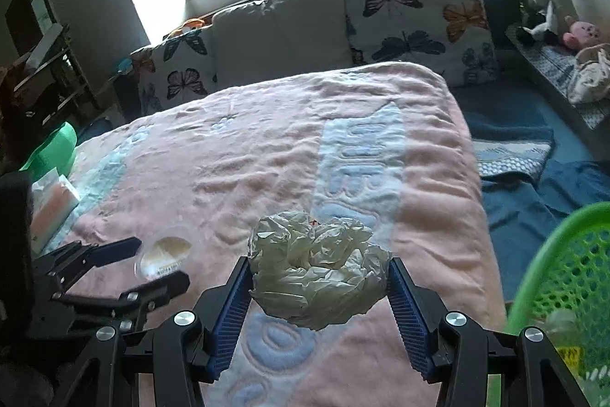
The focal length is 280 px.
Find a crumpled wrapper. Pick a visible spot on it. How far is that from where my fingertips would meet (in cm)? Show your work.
Where the fingertips would meet: at (322, 269), depth: about 12.9 cm
Crumpled wrapper: at (317, 270), depth: about 10.6 cm
Forward = object depth - fingertip depth = 10.6 - 12.9 = -2.3 cm
Right of the fingertips: about -0.2 cm
Down from the fingertips: about -0.6 cm
Total distance = sqrt(forward^2 + right^2 + down^2) = sqrt((-2.3)^2 + (-0.2)^2 + (-0.6)^2) = 2.4 cm
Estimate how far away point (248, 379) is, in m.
0.154
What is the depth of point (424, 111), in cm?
31.1
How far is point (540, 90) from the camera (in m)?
0.763
